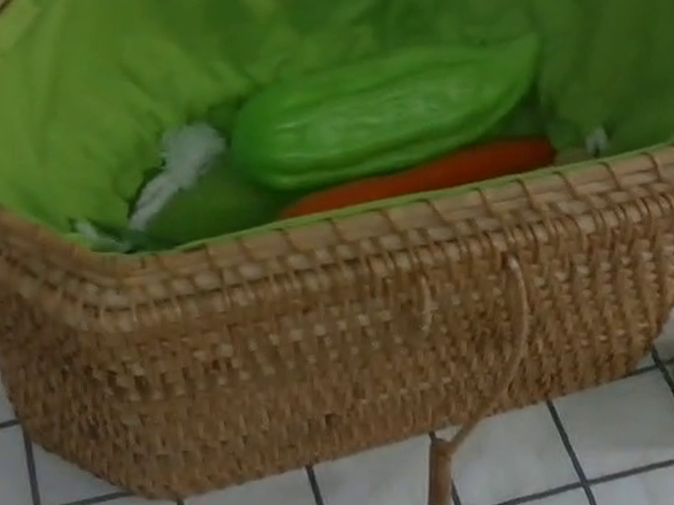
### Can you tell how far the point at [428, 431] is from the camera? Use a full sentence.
From where the picture was taken, the point at [428, 431] is about 0.444 m away.

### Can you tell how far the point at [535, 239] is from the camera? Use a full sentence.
From where the picture was taken, the point at [535, 239] is about 0.358 m away.

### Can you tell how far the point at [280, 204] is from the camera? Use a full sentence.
From where the picture was taken, the point at [280, 204] is about 0.477 m away.

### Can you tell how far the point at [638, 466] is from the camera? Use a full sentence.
From where the picture was taken, the point at [638, 466] is about 0.456 m away.

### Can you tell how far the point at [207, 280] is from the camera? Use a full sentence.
From where the picture was taken, the point at [207, 280] is about 0.339 m away.

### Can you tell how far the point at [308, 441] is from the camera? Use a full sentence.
From where the picture was taken, the point at [308, 441] is about 0.420 m away.

